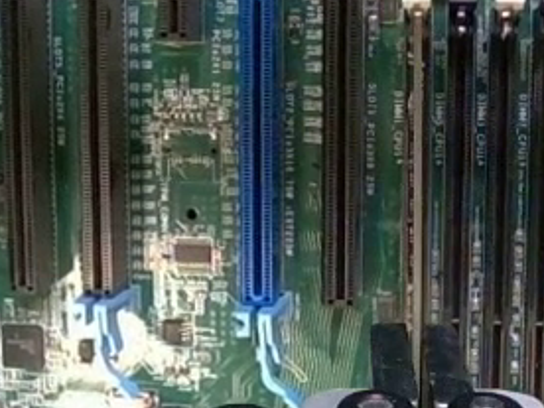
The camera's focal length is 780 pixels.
> what is distance between the spot at (436, 217) and the motherboard at (194, 178)
I need it in m. Write "null" for anything that's not in the picture.
roughly 0.062 meters
